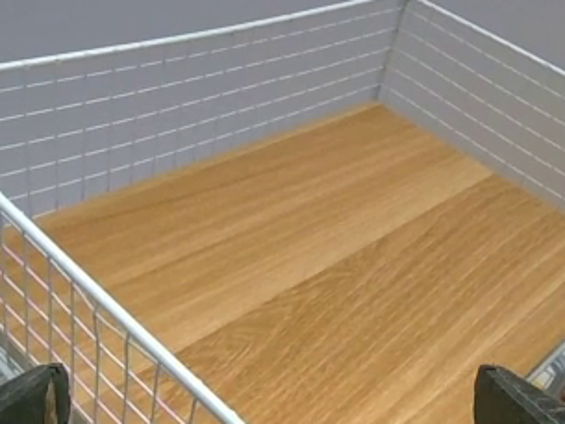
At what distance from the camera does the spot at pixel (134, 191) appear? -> 34 cm
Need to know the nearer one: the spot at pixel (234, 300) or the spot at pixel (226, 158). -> The spot at pixel (234, 300)
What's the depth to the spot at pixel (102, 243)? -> 31 cm
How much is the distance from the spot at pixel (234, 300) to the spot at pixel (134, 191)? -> 8 cm
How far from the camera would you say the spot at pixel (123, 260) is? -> 30 cm
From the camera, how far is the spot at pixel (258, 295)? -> 30 cm
